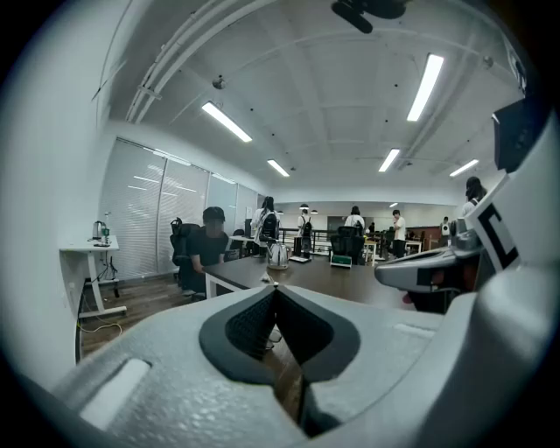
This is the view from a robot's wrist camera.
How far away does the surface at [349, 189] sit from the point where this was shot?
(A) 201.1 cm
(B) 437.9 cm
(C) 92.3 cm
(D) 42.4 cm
(B)
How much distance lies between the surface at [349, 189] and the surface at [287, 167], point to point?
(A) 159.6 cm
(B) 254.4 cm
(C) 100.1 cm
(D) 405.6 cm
(B)
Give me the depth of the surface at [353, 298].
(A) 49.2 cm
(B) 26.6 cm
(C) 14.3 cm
(A)
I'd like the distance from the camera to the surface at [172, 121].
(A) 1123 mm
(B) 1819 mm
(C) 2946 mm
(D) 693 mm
(B)
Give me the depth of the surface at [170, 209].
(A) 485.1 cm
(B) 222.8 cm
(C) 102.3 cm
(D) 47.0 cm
(B)
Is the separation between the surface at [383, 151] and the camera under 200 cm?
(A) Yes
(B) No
(B)
